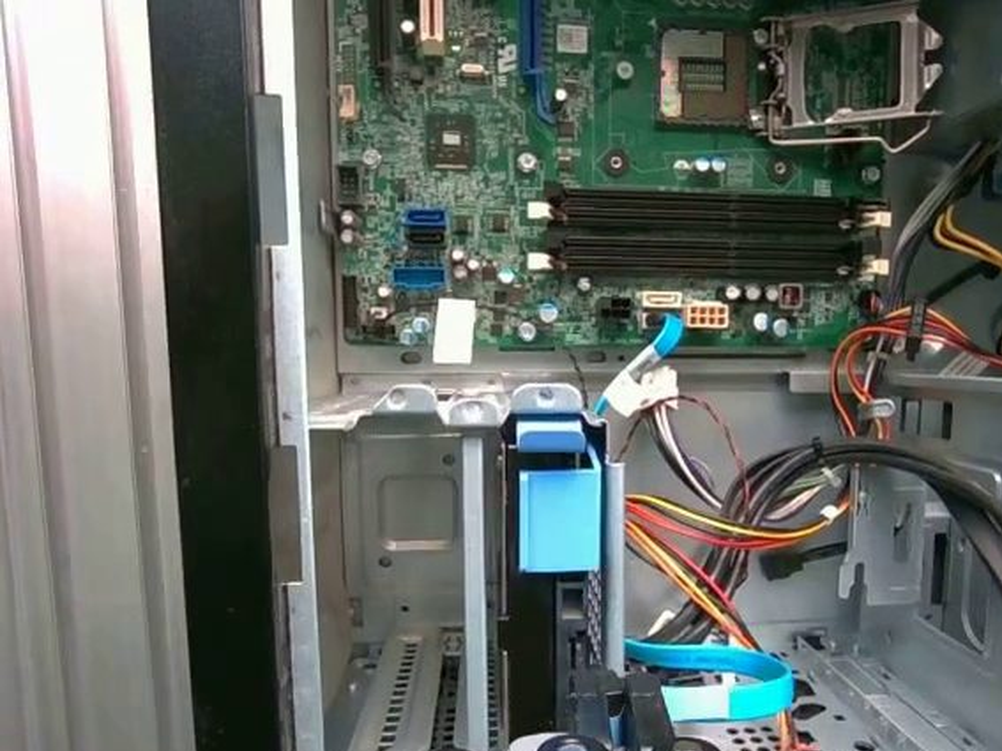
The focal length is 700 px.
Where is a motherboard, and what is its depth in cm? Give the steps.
Position in the image: (555, 163)
Edges: (336, 176), (880, 176)
Apparent size = 880 − 336 = 544 px
Actual size ≈ 24.2 cm
Depth = focal length × actual size ÷ apparent size = 700 × 24.2 ÷ 544 = 31.1 cm
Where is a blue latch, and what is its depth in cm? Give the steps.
Position in the image: (559, 499)
Edges: (558, 417), (561, 573)
Apparent size = √((561 − 558)² + (573 − 417)²) = 156 px
Actual size ≈ 4.0 cm
Depth = focal length × actual size ÷ apparent size = 700 × 4.0 ÷ 156 = 17.9 cm
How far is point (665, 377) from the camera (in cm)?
31.9
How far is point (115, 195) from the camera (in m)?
0.30
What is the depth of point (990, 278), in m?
0.34
